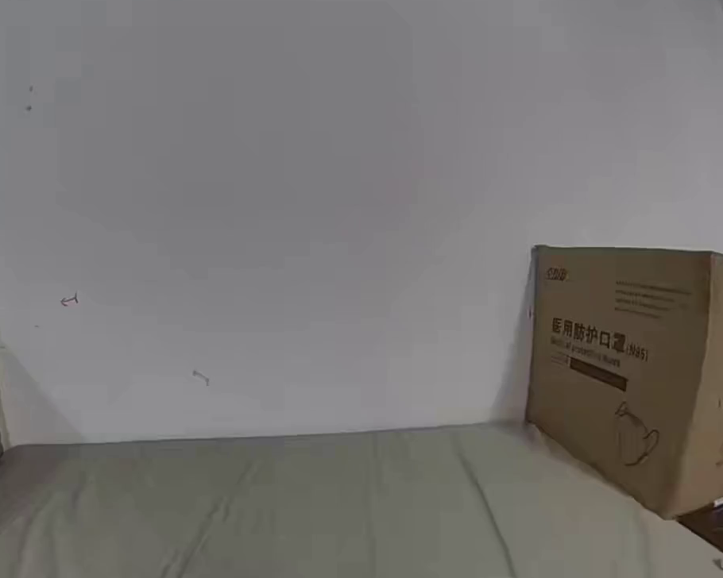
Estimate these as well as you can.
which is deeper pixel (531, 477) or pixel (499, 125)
Pixel (499, 125)
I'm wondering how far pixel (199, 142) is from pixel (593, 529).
Approximately 1173 mm
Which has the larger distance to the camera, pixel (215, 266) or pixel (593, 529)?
Pixel (215, 266)
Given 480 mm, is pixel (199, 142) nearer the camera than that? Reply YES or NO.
NO
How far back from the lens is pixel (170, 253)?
Approximately 1036 mm
